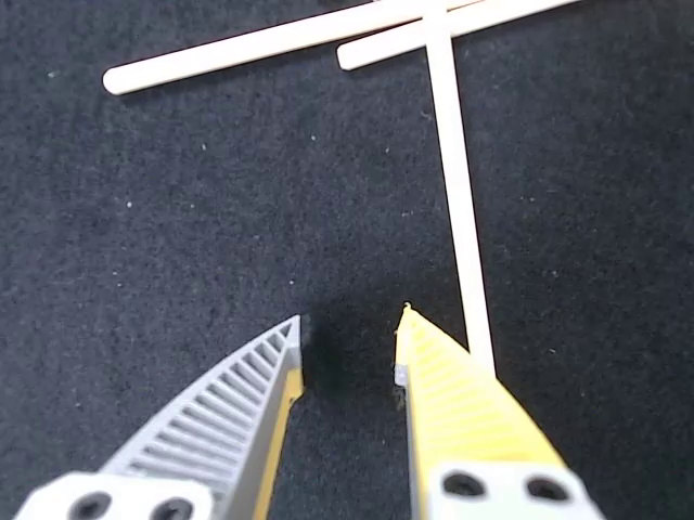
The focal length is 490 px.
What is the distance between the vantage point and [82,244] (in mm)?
123

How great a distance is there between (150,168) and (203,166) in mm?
13

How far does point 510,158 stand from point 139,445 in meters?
0.098

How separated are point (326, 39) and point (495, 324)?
79 millimetres

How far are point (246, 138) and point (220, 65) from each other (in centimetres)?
1.8

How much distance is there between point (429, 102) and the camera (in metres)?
0.117

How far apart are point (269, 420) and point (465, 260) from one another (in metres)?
0.059

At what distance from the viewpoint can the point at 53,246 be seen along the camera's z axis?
0.404ft

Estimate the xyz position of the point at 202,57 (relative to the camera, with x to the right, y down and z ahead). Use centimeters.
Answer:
(-3.1, -4.6, 11.7)

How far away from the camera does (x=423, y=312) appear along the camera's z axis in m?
0.121

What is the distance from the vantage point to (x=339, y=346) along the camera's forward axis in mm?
123

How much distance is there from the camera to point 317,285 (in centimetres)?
12.1

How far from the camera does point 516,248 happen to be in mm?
119

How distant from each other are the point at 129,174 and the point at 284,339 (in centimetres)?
5.6

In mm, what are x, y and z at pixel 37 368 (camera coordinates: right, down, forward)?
(-76, 29, 126)

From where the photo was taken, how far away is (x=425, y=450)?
0.083 metres

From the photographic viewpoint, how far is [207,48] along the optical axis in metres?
0.117

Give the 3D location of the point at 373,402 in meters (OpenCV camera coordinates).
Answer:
(0.010, 0.037, 0.124)
